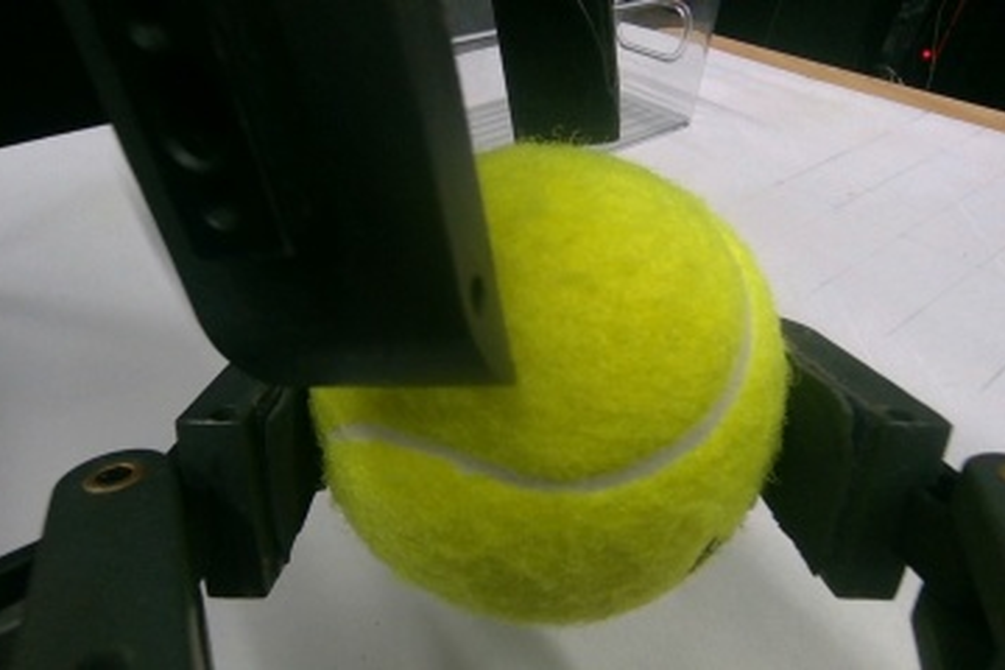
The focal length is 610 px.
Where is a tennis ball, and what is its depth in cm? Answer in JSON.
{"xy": [542, 495], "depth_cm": 5.2}
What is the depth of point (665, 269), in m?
0.052
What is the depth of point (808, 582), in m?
0.142
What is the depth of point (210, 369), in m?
0.196
